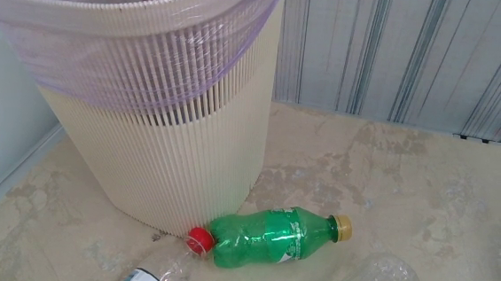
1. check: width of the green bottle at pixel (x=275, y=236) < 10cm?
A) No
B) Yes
B
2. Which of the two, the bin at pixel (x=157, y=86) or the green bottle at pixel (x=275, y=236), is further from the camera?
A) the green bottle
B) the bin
A
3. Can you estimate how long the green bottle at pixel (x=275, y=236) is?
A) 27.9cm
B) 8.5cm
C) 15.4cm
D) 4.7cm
C
